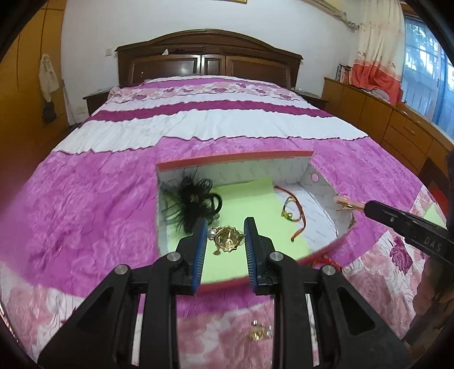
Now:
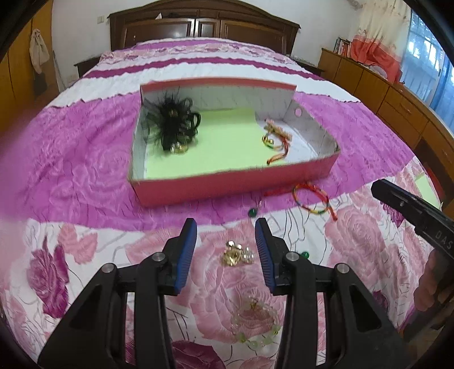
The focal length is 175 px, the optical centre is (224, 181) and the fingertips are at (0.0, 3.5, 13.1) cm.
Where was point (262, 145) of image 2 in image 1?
[281, 218]
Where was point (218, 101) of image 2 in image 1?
[236, 175]
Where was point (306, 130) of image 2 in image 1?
[322, 197]
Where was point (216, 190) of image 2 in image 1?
[242, 282]
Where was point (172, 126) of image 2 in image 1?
[193, 211]
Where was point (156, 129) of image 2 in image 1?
[176, 209]
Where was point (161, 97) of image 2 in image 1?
[179, 176]
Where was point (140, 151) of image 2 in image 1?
[161, 233]
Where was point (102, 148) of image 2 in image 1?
[121, 224]
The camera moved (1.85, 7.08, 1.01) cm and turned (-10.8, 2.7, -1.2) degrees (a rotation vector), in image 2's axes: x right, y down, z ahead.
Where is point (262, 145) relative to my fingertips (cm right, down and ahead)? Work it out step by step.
In image 1: (281, 218)
Lens distortion: too large to triangulate
Depth ≈ 26.8 cm
Right of the camera ≈ 6.0 cm
Down from the camera ≈ -5.7 cm
Offset = (right, down, depth) - fingertips = (6.0, -5.7, 26.8) - (0.0, 3.5, 13.1) = (6.0, -9.2, 13.7) cm
Between the fingers? no
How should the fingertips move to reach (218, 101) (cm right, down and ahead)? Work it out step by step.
In image 1: (236, 175)
Lens distortion: too large to triangulate
Depth ≈ 27.0 cm
Right of the camera ≈ -1.0 cm
Down from the camera ≈ -13.3 cm
Offset = (right, down, depth) - fingertips = (-1.0, -13.3, 27.0) - (0.0, 3.5, 13.1) = (-1.0, -16.8, 13.9) cm
Between the fingers? no
